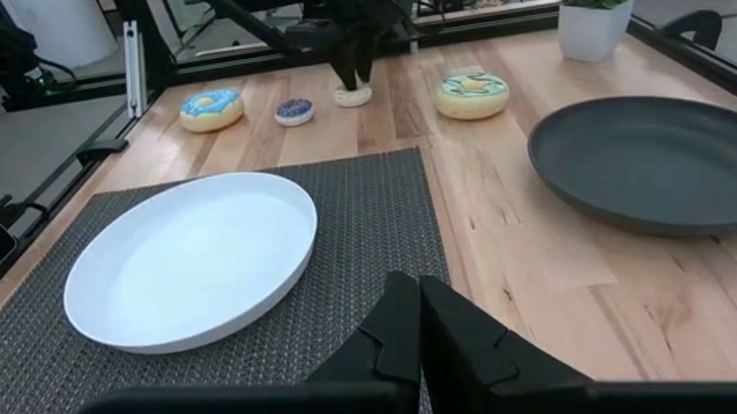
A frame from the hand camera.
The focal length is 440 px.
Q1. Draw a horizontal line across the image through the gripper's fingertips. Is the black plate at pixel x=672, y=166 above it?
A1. Yes.

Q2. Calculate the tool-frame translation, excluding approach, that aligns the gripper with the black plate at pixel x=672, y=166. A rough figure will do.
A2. The sideways and vertical offset from the gripper's axis to the black plate at pixel x=672, y=166 is 238 mm to the right and 34 mm down.

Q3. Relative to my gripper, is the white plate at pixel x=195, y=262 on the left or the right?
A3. Going by the photo, left.

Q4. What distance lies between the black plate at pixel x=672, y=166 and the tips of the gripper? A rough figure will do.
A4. It's 357 mm.

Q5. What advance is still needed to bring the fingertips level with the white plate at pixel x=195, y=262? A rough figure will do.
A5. Approximately 224 mm.

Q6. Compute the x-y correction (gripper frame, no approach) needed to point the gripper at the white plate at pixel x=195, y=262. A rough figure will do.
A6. It's 158 mm to the left and 104 mm down in the gripper's frame.

